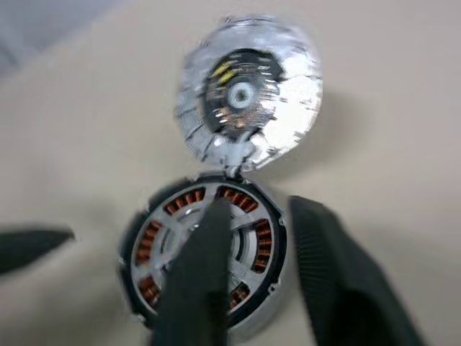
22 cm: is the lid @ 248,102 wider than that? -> No.
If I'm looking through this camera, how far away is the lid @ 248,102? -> I'd say 16.4 cm.
